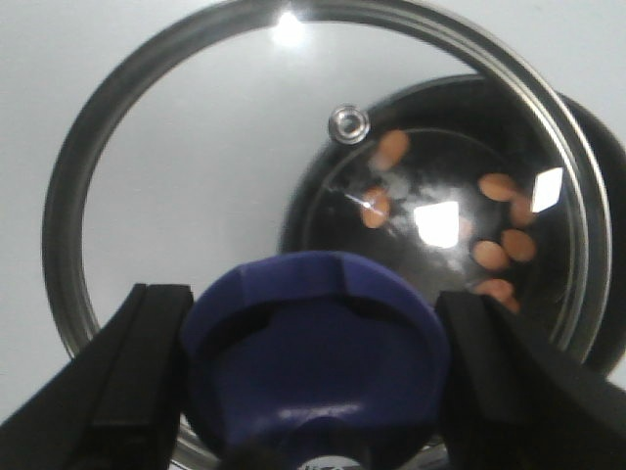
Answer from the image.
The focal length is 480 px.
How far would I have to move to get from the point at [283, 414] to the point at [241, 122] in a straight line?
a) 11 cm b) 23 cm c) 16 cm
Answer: b
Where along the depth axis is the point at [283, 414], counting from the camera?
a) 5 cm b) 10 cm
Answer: b
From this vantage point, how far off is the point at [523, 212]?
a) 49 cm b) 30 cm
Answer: b
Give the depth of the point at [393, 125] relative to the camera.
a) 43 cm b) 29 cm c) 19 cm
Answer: b
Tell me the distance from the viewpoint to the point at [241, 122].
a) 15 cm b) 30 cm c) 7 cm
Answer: b
